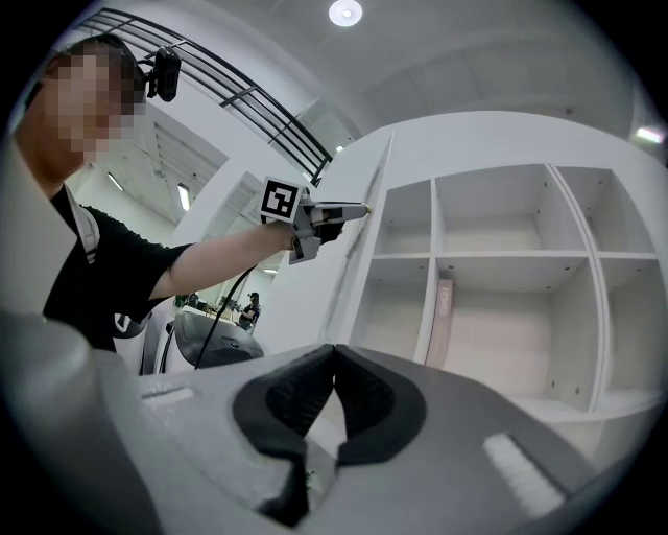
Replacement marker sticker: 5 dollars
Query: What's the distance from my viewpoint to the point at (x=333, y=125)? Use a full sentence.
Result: From the viewpoint of this photo, the point at (x=333, y=125) is 274.9cm away.
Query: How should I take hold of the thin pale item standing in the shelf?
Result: Grip it gently by its sides.
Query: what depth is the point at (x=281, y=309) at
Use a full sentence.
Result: The camera is separated from the point at (x=281, y=309) by 118.3cm.
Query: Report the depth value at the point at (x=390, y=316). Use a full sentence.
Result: The distance between the camera and the point at (x=390, y=316) comes out to 58.3cm.
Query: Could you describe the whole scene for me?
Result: This is a fisheye view of a bright indoor space with white walls, ceiling lights and a black railing up above. On the left, someone in a black T-shirt with a device strapped to their head holds out a gripper carrying a black-and-white square marker. On the right is a mostly empty white shelving unit with a pale, book-like item standing in one compartment, and dark gripper jaws fill the foreground.
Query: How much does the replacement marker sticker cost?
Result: 5 dollars
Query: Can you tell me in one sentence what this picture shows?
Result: A person in a black T-shirt reaches out with a hand-held gripper beside a white shelving unit, seen past the dark jaws of another gripper.
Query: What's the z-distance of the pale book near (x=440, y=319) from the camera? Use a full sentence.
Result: The pale book near (x=440, y=319) lies at roughly 34.1cm from the camera.
